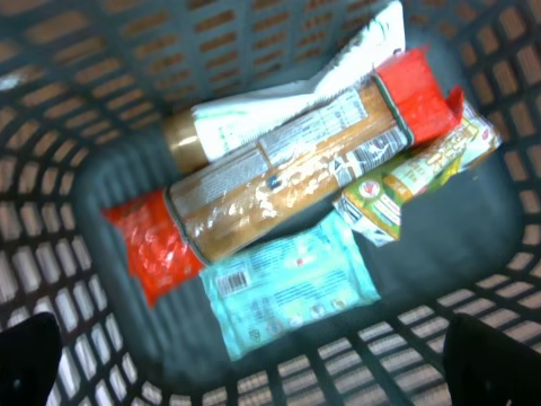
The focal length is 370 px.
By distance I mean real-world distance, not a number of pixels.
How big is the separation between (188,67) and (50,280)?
0.554 feet

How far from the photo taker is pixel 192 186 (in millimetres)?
283

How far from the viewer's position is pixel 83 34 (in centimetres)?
16.4

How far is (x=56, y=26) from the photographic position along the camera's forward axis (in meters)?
0.153

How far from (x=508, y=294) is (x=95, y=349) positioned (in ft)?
1.044

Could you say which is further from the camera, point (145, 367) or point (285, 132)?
point (145, 367)

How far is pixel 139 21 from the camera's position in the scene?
0.570ft

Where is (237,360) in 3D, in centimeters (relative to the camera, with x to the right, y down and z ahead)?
(-3.0, 14.0, 32.3)

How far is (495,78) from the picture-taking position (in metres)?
0.308

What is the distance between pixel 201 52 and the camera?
0.222 metres

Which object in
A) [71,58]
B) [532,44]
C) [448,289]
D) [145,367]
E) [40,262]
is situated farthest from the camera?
[448,289]

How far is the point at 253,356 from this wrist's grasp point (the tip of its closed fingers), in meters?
0.249

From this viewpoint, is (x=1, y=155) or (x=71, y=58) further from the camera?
(x=1, y=155)

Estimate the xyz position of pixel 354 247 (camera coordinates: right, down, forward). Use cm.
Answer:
(7.2, 3.9, 32.3)

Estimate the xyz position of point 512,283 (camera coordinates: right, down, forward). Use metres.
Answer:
(0.196, 0.066, 0.309)

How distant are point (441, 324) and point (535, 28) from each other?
224 mm

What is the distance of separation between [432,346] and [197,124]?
0.791 ft

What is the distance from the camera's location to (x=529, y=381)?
0.212 feet

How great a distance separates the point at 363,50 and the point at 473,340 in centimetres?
25.6

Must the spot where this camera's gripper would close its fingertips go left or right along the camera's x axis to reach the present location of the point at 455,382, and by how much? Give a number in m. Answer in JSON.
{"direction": "right", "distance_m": 0.050}

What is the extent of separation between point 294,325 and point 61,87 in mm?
249

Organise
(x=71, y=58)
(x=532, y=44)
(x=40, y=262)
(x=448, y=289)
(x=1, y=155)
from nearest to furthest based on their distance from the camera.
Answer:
(x=71, y=58) < (x=1, y=155) < (x=40, y=262) < (x=532, y=44) < (x=448, y=289)

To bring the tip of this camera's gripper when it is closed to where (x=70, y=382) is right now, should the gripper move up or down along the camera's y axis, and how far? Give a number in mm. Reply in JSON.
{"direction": "down", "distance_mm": 77}

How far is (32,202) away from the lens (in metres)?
0.238

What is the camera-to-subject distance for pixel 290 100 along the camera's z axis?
0.932 feet

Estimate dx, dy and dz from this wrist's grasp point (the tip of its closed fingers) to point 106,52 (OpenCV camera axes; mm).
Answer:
(-78, -112, 89)

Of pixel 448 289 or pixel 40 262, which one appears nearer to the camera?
pixel 40 262
